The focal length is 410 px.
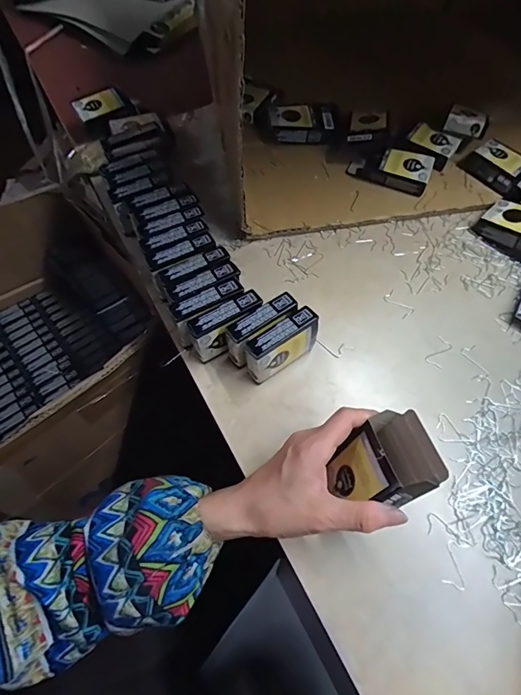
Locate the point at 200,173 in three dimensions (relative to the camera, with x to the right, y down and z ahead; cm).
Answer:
(-8.1, -23.6, 55.2)

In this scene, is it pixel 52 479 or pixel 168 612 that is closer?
pixel 168 612

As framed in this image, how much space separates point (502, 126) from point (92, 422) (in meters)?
0.690

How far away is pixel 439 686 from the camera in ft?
0.971

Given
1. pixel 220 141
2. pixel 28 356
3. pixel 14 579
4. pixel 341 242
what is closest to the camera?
pixel 14 579

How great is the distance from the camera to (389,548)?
1.096 ft

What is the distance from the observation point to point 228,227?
20.42 inches

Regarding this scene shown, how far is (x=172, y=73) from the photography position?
2.224 ft

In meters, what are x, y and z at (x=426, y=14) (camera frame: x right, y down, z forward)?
(0.277, -0.556, 0.679)

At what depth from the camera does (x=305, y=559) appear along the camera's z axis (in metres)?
0.331

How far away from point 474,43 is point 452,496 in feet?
2.678

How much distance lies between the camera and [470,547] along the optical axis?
0.339 meters

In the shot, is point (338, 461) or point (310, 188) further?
point (310, 188)

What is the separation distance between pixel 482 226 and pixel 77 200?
1.759ft

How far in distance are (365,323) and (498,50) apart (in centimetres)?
69.9

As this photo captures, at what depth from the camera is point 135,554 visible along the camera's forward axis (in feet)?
0.942

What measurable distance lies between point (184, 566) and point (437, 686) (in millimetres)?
204

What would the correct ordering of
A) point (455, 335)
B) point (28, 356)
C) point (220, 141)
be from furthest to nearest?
1. point (28, 356)
2. point (220, 141)
3. point (455, 335)

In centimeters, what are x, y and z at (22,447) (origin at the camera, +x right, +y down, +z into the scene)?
(-25.7, 10.8, 43.8)

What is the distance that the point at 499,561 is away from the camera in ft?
1.097

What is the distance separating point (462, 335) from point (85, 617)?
42.9 cm

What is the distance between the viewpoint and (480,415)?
394mm

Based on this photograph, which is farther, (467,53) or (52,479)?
(467,53)
